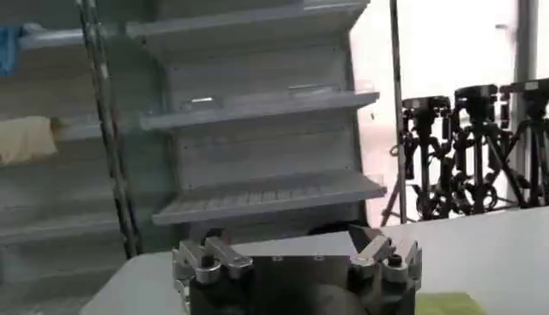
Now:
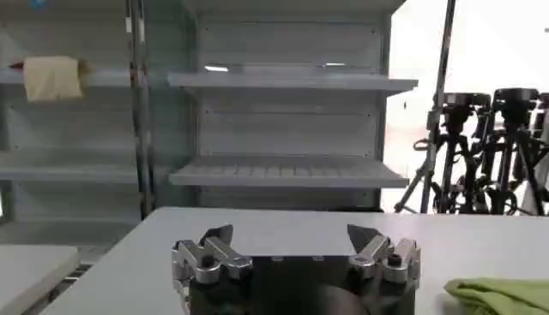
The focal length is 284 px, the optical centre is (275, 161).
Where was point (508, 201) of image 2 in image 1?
[488, 192]
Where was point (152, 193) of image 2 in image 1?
[135, 235]
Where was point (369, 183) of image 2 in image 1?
[351, 197]
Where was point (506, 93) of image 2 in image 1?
[465, 92]
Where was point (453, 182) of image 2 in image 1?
[431, 183]
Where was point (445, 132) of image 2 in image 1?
[416, 136]
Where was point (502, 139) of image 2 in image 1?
[471, 135]
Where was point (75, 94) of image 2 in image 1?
[50, 151]
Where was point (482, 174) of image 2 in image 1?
[458, 171]
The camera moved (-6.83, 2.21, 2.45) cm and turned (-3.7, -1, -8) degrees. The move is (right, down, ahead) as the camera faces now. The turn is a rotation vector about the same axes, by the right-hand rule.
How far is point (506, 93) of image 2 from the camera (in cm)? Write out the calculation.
Match in image 1: (465, 92)
Lens distortion: small
With the camera's turn undone = (465, 92) rotated by (3.7, 1, 8) degrees = (485, 100)
Disparity in x = 485 - 506 = -21 px
Pixels from centre = 485 - 275 = 210 px
Depth = (focal length * move right - pixels from centre * move ahead) / disparity = (284 * (-6.83) - 210 * 2.45) / (-21) = (-1939.72 - 514.5) / (-21) = -2454.22 / (-21) = 116.9 cm
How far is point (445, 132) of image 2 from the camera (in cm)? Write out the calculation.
Match in image 1: (416, 136)
Lens distortion: small
With the camera's turn undone = (416, 136) rotated by (3.7, 1, 8) degrees = (426, 138)
Disparity in x = 426 - 445 = -19 px
Pixels from centre = 426 - 275 = 151 px
Depth = (focal length * move right - pixels from centre * move ahead) / disparity = (284 * (-6.83) - 151 * 2.45) / (-19) = (-1939.72 - 369.95) / (-19) = -2309.67 / (-19) = 121.6 cm
